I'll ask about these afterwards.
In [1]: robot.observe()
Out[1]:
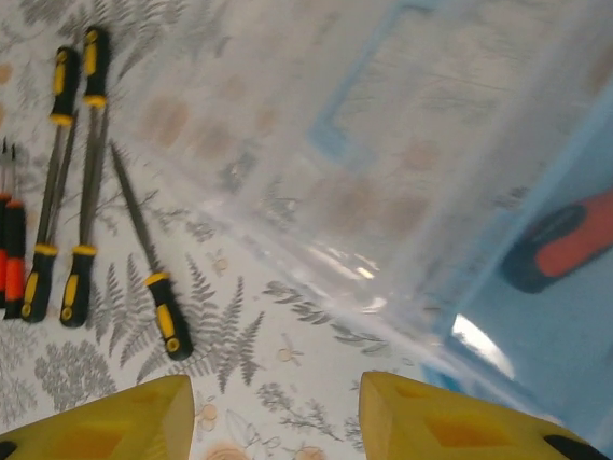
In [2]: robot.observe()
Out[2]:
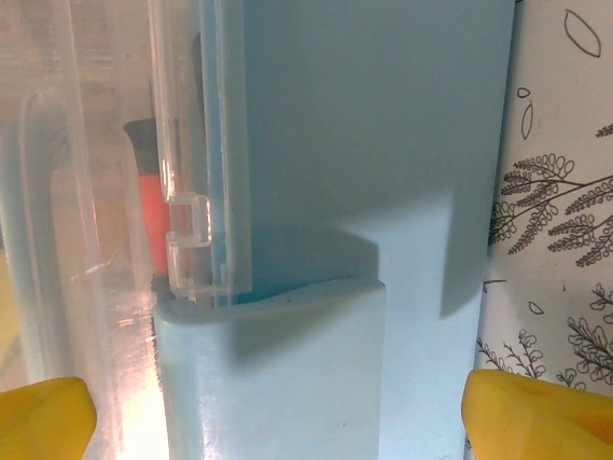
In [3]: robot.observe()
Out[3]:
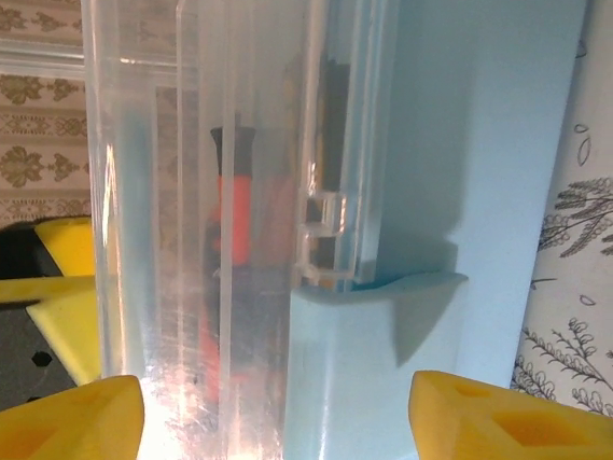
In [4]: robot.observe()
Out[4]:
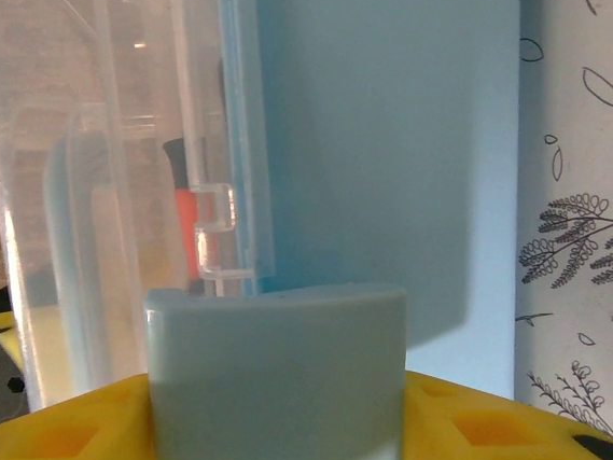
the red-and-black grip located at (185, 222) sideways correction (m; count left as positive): +0.020
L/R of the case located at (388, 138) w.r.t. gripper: right
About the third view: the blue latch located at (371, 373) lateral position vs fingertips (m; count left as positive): -0.022
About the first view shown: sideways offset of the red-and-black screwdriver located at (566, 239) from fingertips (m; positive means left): -0.162
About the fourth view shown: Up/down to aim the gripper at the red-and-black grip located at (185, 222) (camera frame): up
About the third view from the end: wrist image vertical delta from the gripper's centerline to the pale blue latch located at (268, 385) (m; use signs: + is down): -0.011
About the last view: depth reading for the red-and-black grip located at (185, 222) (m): 0.091
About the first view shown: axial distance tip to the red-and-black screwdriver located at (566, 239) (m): 0.135
